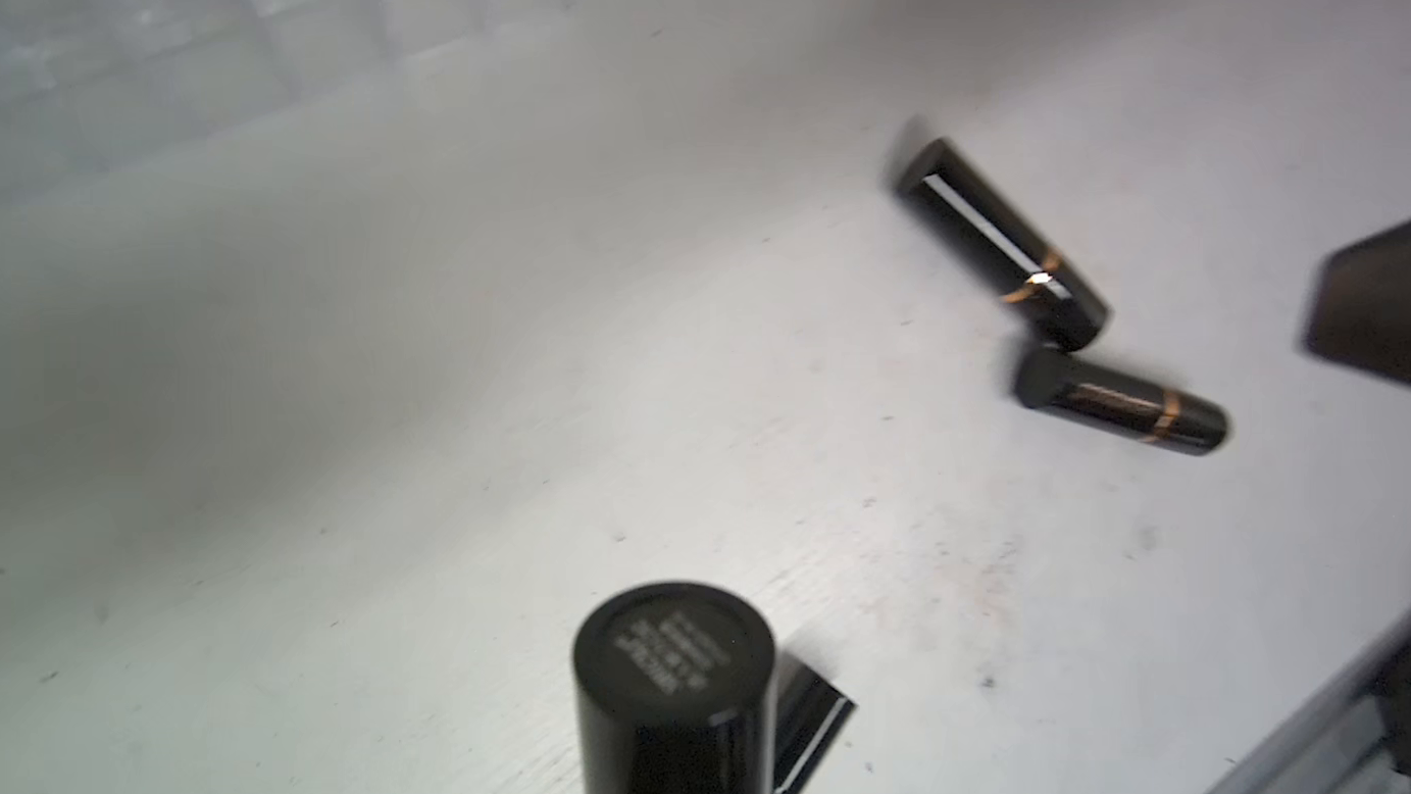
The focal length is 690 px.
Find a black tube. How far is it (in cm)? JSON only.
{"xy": [945, 187], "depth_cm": 20.1}
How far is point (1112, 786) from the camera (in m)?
0.268
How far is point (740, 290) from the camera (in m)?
0.204
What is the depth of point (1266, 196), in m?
0.258
